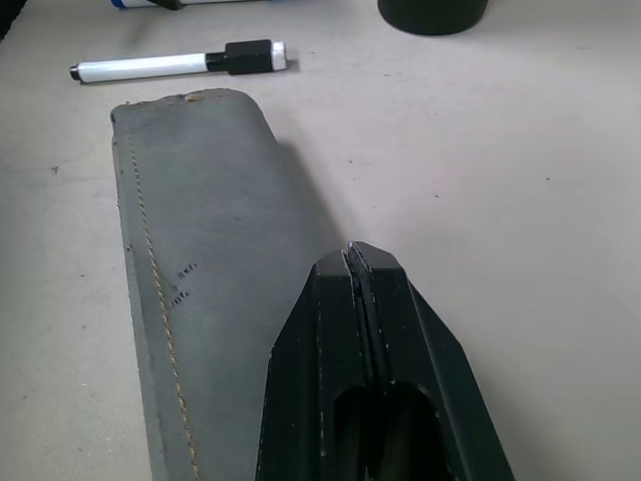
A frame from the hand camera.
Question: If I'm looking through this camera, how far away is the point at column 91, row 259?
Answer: 5.5 inches

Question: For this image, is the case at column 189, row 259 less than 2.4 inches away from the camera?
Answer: no

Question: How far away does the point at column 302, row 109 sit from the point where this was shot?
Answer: 7.1 inches

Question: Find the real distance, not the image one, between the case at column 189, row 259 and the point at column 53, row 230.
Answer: 2.9 inches

